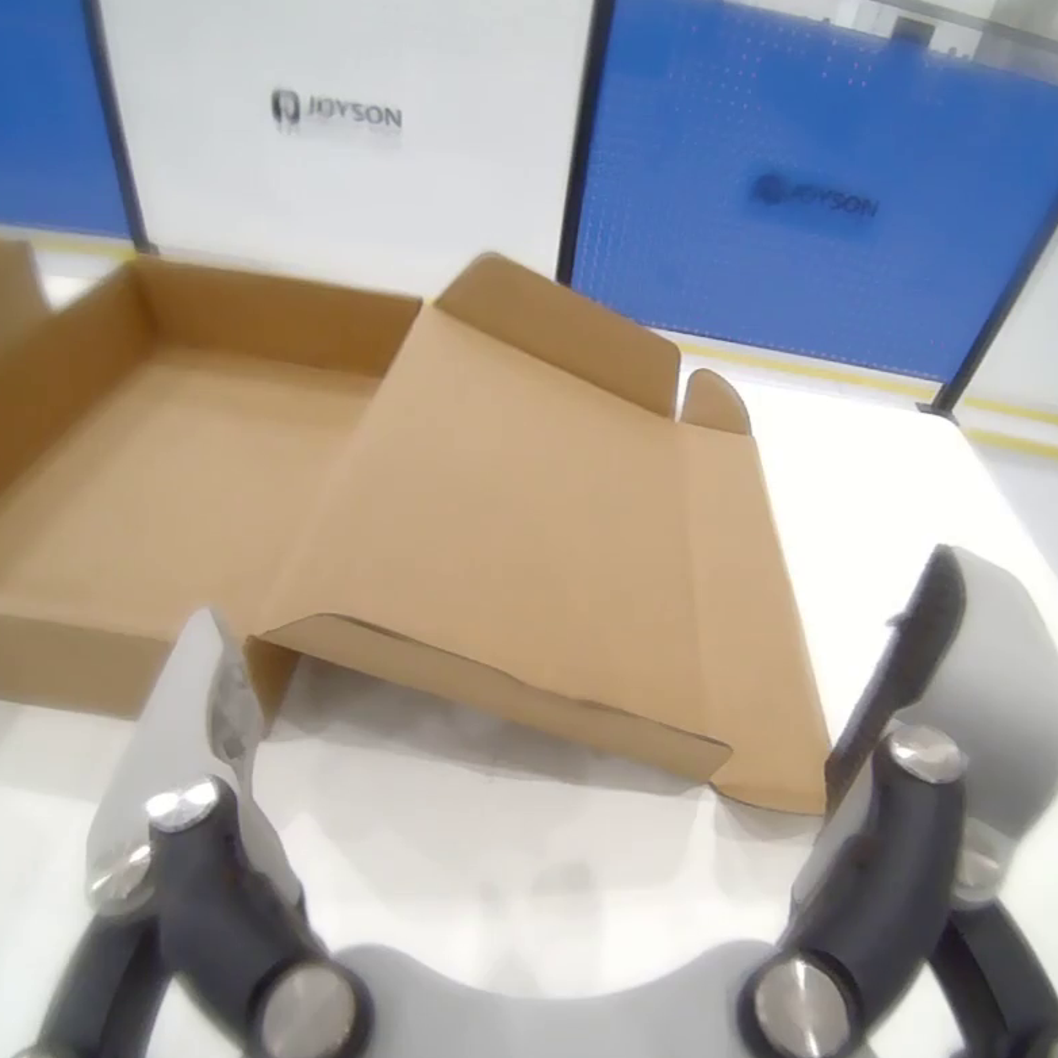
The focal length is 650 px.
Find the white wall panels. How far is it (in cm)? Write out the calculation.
Pixel: (336, 111)
Edge pixels: (114, 76), (573, 135)
Apparent size = sqrt((573 - 114)**2 + (135 - 76)**2) = 463 px
Physical size ~ 143.8 cm
Distance = focal length * physical size / apparent size = 650 * 143.8 / 463 = 201.9 cm
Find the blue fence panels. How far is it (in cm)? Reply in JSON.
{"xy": [804, 160], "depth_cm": 194.0}
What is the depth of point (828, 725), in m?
0.335
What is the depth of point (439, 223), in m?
2.165
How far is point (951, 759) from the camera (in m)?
0.072
